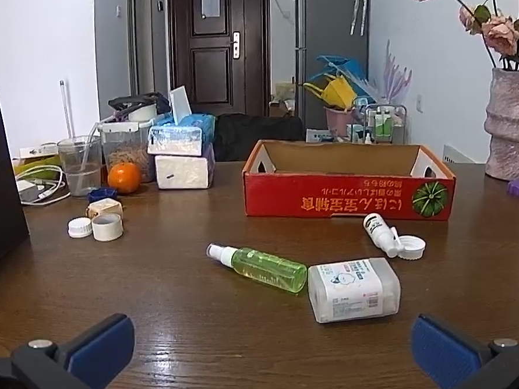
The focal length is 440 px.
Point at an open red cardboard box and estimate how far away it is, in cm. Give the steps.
Location: (349, 195)
Edge pixels: (241, 178), (456, 183)
Size in pixels = sqrt((456 - 241)^2 + (183 - 178)^2) = 215 px
True size: about 33.5 cm
Depth = focal length * true size / size in pixels = 440 * 33.5 / 215 = 68.6 cm
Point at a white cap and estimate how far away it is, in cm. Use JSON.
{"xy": [413, 247], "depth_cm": 55.0}
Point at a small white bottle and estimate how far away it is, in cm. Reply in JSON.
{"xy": [380, 233], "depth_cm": 57.3}
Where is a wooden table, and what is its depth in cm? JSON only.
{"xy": [218, 346], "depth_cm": 39.6}
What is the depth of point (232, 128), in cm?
217.5
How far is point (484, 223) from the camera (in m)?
0.66
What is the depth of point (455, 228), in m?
0.64
